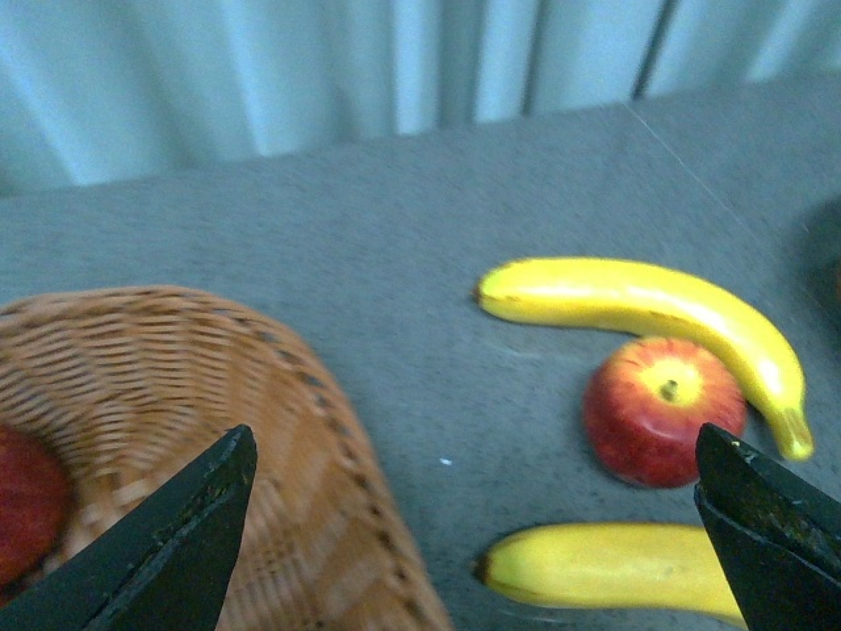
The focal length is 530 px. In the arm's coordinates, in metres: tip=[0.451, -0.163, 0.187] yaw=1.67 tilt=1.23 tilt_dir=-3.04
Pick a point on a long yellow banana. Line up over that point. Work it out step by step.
Long yellow banana: at (632, 296)
Spot straight below the gripper: (435, 619)
Error right in the image ≈ 0.113 m
Error up in the image ≈ 0.158 m
Image right, in the arm's axes = (cos(yaw), sin(yaw)) = (cos(1.67), sin(1.67)) = (-0.099, 0.995)
Image up, in the arm's axes = (-sin(yaw), cos(yaw)) = (-0.995, -0.099)
Move = error right · image right + error up · image up = 0.113 · (-0.099, 0.995) + 0.158 · (-0.995, -0.099) = (-0.168, 0.097) m
Goal = tip + move = (0.451, -0.163) + (-0.168, 0.097) = (0.283, -0.066) m
Distance to move = √((-0.168)² + 0.097²) = 0.194 m
Lined up before moving (within 0.02 m)? 0.194 ≥ 0.02, so no
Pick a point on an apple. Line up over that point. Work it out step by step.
Apple: at (652, 395)
Spot straight below the gripper: (435, 619)
Error right in the image ≈ 0.093 m
Error up in the image ≈ 0.075 m
Image right, in the arm's axes = (cos(yaw), sin(yaw)) = (cos(1.67), sin(1.67)) = (-0.099, 0.995)
Image up, in the arm's axes = (-sin(yaw), cos(yaw)) = (-0.995, -0.099)
Move = error right · image right + error up · image up = 0.093 · (-0.099, 0.995) + 0.075 · (-0.995, -0.099) = (-0.084, 0.085) m
Goal = tip + move = (0.451, -0.163) + (-0.084, 0.085) = (0.367, -0.078) m
Distance to move = √((-0.084)² + 0.085²) = 0.120 m
Lined up before moving (within 0.02 m)? 0.120 ≥ 0.02, so no
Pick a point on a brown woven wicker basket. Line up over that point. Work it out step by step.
Brown woven wicker basket: at (129, 377)
Spot straight below the gripper: (435, 619)
Error right in the image ≈ -0.157 m
Error up in the image ≈ 0.101 m
Image right, in the arm's axes = (cos(yaw), sin(yaw)) = (cos(1.67), sin(1.67)) = (-0.099, 0.995)
Image up, in the arm's axes = (-sin(yaw), cos(yaw)) = (-0.995, -0.099)
Move = error right · image right + error up · image up = -0.157 · (-0.099, 0.995) + 0.101 · (-0.995, -0.099) = (-0.085, -0.166) m
Goal = tip + move = (0.451, -0.163) + (-0.085, -0.166) = (0.366, -0.329) m
Distance to move = √((-0.085)² + (-0.166)²) = 0.186 m
Lined up before moving (within 0.02 m)? 0.186 ≥ 0.02, so no
